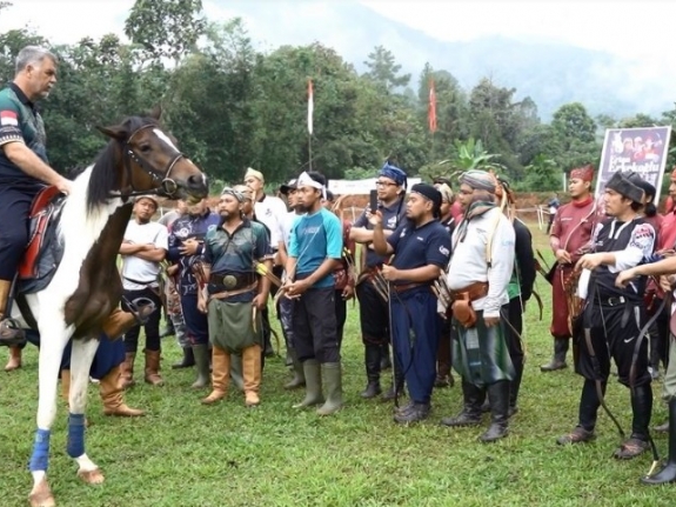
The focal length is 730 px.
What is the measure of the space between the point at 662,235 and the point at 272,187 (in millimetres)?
39849

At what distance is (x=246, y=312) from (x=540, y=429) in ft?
9.49

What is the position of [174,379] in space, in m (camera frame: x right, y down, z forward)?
(-1.85, 1.42, 8.31)

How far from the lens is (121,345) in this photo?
6.65 metres

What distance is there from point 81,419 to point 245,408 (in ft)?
6.37

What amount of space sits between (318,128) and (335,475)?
155 ft

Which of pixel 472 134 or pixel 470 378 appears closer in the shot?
pixel 470 378

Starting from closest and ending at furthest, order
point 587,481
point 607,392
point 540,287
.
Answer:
point 587,481 → point 607,392 → point 540,287

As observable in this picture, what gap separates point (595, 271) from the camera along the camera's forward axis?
17.3 ft

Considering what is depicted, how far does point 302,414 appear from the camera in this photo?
666cm

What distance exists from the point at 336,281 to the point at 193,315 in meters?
1.65

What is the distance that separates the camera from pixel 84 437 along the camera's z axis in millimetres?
5307

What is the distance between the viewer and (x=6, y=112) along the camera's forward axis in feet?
16.1

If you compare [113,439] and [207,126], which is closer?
[113,439]

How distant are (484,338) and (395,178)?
73.1 inches

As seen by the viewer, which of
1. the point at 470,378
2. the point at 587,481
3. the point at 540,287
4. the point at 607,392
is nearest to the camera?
the point at 587,481

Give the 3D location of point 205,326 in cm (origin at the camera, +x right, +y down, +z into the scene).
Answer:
(-140, 77, 774)

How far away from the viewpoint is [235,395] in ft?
24.4

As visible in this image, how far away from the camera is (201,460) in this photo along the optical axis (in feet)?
18.4

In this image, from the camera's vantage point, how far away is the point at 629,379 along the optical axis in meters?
5.14

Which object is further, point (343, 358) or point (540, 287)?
point (540, 287)

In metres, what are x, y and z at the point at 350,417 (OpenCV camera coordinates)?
(0.12, 1.47, 6.57)

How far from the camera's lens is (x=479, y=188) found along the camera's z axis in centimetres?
601
